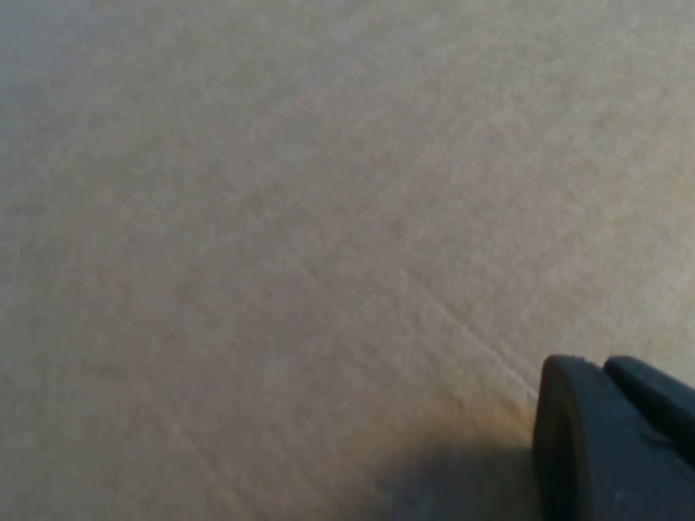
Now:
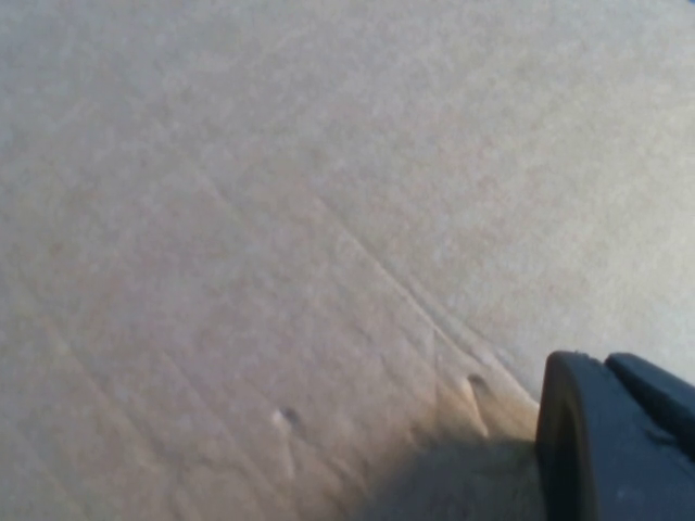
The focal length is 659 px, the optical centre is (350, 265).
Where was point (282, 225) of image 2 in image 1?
[369, 297]
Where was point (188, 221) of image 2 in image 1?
[282, 301]
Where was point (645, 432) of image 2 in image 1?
on the gripper
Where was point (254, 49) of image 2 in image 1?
[335, 135]
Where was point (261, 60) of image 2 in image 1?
[341, 144]
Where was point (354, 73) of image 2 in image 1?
[430, 145]
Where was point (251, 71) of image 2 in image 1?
[333, 155]
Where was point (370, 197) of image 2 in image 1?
[453, 262]
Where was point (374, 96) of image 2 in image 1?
[450, 165]
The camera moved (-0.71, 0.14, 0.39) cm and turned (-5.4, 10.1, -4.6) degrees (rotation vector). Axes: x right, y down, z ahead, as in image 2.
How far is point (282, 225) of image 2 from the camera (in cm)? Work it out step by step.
Same point in image 1: (369, 297)
Lens distortion: small
With the camera's turn undone = (369, 297) rotated by (5.4, -10.1, 4.6) degrees = (252, 231)
Shift in x = 252 − 282 = -30 px
Pixels from centre = 252 − 350 = -98 px
Depth = (focal length × move right − pixels from centre × move ahead) / shift = (659 × (-0.71) − (-98) × 0.39) / (-30) = (-467.89 − (-38.22)) / (-30) = -429.67 / (-30) = 14.3 cm
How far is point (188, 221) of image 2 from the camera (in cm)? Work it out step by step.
Same point in image 1: (282, 301)
Lens distortion: small
With the camera's turn undone = (282, 301) rotated by (5.4, -10.1, 4.6) degrees = (161, 228)
Shift in x = 161 − 188 = -27 px
Pixels from centre = 161 − 350 = -189 px
Depth = (focal length × move right − pixels from centre × move ahead) / shift = (659 × (-0.71) − (-189) × 0.39) / (-27) = (-467.89 − (-73.71)) / (-27) = -394.18 / (-27) = 14.6 cm
